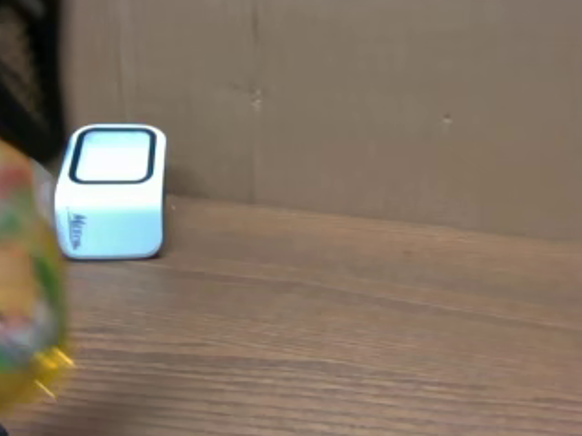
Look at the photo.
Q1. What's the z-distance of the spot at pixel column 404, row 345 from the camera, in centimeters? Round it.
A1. approximately 43 centimeters

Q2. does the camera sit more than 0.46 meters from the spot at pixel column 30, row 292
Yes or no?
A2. no

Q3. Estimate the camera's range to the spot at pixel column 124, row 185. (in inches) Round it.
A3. approximately 21 inches

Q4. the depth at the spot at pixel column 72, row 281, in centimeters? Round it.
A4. approximately 49 centimeters

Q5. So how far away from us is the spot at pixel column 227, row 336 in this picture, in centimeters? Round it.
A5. approximately 43 centimeters

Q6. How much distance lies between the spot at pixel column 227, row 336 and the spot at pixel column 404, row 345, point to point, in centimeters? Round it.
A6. approximately 13 centimeters

